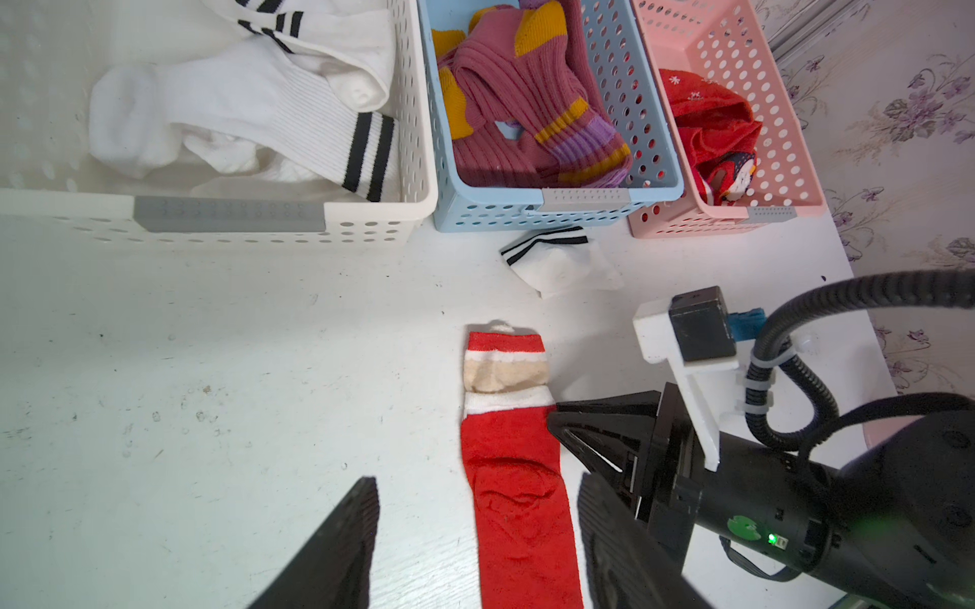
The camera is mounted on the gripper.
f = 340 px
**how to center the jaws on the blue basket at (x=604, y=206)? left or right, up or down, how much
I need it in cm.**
9.5 centimetres to the right and 2.9 centimetres up.

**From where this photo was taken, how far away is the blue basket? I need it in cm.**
It's about 26.4 centimetres away.

